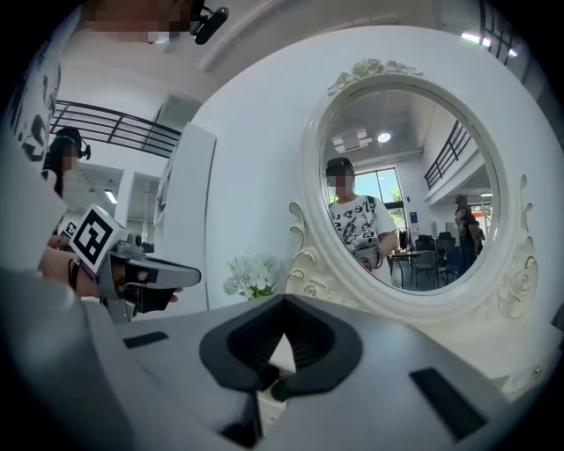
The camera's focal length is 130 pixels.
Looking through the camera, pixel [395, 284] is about 213 millimetres away.
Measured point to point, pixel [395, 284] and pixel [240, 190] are 638 millimetres apart.
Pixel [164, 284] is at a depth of 137 millimetres.
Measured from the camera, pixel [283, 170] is 443 millimetres away.
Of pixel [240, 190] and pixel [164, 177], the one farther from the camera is pixel [164, 177].
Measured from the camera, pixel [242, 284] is 286 millimetres away.
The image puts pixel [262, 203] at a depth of 494 millimetres.
